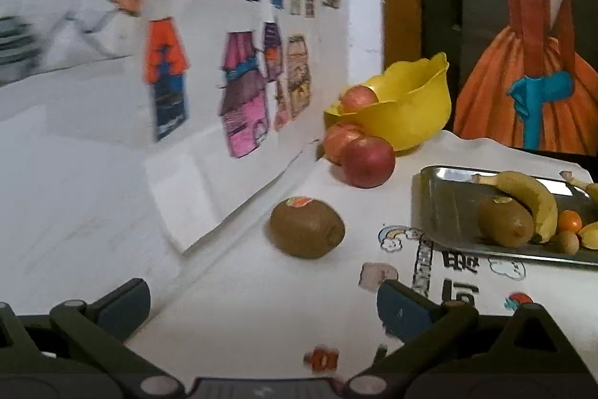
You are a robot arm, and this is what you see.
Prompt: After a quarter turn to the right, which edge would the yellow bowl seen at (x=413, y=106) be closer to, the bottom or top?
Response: bottom

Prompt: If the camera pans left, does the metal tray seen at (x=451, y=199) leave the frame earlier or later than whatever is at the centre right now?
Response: earlier

